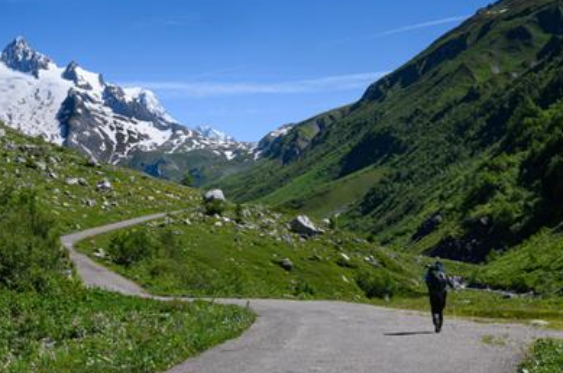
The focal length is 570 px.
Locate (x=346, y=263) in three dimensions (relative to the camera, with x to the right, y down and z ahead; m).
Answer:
(7.92, 9.67, 72.72)

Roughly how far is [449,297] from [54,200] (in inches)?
1699

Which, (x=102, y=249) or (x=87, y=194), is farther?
(x=87, y=194)

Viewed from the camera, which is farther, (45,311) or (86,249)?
(86,249)

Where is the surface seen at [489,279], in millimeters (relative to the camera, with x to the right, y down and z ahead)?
(28548, 12917, 83339)

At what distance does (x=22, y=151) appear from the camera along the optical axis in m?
73.3

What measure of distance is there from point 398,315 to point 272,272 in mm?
27187

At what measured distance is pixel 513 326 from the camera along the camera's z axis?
88.4ft

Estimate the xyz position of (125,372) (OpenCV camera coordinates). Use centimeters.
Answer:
(-405, 481, 1440)

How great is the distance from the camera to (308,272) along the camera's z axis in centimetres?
6280

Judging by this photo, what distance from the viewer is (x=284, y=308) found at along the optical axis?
33.8 meters

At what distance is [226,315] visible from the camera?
2539cm

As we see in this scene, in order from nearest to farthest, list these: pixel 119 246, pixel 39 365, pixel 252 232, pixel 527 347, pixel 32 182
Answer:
pixel 39 365 → pixel 527 347 → pixel 119 246 → pixel 32 182 → pixel 252 232

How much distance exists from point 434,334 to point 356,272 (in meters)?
47.5

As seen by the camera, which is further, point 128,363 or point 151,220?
point 151,220

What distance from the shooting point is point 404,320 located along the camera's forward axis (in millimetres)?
29305

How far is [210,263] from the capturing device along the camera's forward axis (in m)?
54.8

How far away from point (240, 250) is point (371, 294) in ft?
49.9

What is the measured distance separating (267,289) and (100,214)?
2459 cm

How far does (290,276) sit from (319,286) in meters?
3.18

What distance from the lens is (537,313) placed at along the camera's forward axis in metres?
35.5

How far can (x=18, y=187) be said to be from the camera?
177 ft

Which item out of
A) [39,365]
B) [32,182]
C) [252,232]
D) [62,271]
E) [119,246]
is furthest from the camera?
[252,232]
